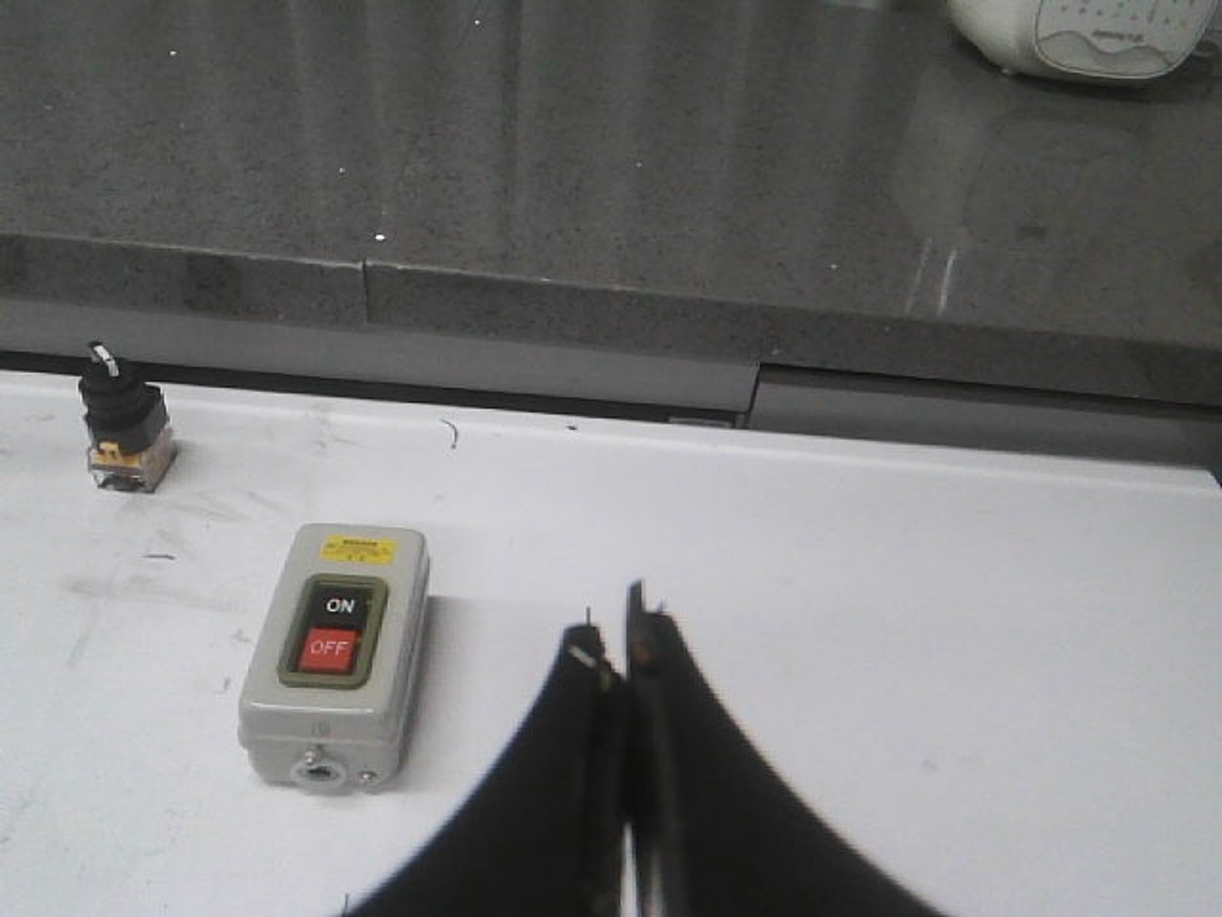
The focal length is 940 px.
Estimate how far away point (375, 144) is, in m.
0.612
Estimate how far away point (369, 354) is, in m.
0.548
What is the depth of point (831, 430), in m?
0.582
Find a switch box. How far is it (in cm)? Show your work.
Location: (333, 663)
Edge pixels: (312, 790), (350, 525)
Span in pixels = sqrt((350 - 312)^2 + (790 - 525)^2) = 268 px
Actual span: about 10.6 cm
Distance = focal length * actual span / span in pixels = 940 * 10.6 / 268 = 37.2 cm
